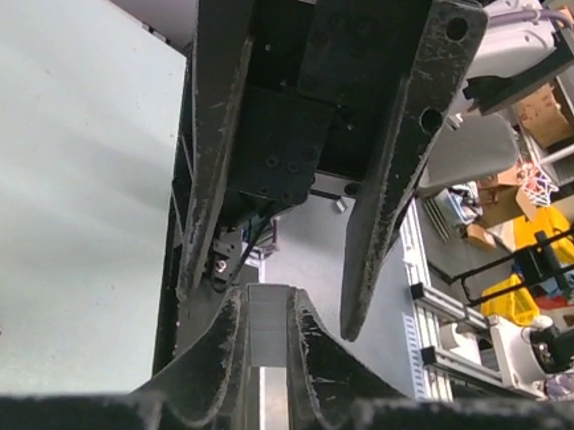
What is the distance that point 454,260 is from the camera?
2.930m

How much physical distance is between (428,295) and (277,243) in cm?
34.9

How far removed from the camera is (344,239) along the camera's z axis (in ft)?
2.772

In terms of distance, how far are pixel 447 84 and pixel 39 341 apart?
389mm

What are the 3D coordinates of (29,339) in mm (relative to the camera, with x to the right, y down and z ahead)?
(-212, 102, 420)

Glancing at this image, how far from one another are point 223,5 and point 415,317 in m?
0.818

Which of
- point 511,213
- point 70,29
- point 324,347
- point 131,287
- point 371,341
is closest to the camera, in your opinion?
point 324,347

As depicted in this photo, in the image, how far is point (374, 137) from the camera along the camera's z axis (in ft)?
0.665

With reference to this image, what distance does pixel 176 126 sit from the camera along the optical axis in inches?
25.75

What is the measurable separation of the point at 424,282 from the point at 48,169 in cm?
68.2

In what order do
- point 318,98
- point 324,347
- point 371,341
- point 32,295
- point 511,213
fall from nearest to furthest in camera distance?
point 324,347 < point 318,98 < point 32,295 < point 371,341 < point 511,213

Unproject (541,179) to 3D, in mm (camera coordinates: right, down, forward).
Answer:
(1739, -240, 3568)

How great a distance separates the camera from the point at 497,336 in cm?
97.0

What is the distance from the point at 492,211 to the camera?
3.349 metres

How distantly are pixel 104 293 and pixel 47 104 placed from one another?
0.202m

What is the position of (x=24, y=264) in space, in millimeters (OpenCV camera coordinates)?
(-226, 43, 438)

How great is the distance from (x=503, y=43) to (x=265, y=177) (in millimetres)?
377

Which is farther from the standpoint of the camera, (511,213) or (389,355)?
(511,213)

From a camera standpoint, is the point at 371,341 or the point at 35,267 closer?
the point at 35,267

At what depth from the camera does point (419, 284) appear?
92.5 centimetres

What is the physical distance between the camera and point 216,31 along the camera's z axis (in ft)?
0.562

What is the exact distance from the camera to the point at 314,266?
756 millimetres

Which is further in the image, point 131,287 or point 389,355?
point 389,355
